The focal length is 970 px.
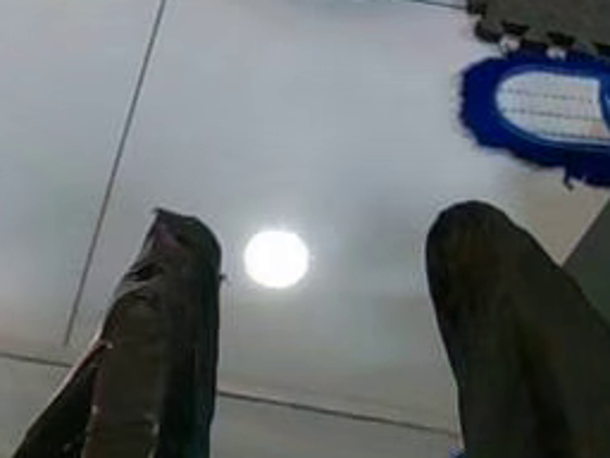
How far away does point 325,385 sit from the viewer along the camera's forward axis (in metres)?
0.871

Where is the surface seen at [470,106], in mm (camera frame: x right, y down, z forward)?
(173, -129, 1056)

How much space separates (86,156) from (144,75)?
0.121 meters

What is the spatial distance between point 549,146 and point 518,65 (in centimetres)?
11.3

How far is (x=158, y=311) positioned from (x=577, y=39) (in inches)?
43.52

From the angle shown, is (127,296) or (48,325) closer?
(127,296)

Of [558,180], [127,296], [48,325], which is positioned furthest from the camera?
[558,180]

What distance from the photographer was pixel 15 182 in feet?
3.081

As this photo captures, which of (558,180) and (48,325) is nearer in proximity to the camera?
(48,325)

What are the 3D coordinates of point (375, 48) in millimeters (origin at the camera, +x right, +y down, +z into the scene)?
(76, -198, 1093)

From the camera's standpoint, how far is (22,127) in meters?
0.974

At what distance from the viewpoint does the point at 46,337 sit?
86.0cm

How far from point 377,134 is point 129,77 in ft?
0.873

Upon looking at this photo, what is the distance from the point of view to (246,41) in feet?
3.531

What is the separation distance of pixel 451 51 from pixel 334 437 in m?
0.472

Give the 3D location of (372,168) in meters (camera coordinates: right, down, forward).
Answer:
(0.066, -0.061, 1.002)

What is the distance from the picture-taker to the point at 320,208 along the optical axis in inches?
38.04

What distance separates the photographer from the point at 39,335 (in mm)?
860

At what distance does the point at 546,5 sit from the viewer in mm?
1139

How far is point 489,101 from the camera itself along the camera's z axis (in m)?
1.058

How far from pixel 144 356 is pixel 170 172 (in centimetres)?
90.3

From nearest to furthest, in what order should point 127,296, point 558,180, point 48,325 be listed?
point 127,296, point 48,325, point 558,180
